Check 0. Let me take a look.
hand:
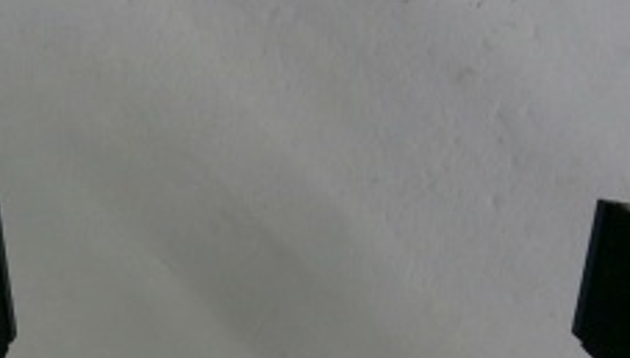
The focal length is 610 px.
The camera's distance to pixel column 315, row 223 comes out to 0.173 m.
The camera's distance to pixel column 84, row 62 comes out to 0.163 m.
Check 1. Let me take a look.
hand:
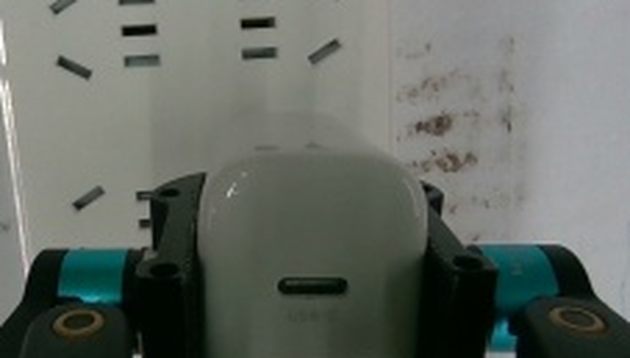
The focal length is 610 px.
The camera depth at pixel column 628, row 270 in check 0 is 0.095 m.
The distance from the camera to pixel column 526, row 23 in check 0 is 0.183 m.
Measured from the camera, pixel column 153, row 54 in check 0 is 0.166 m away.
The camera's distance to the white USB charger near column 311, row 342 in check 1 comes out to 0.082 m.
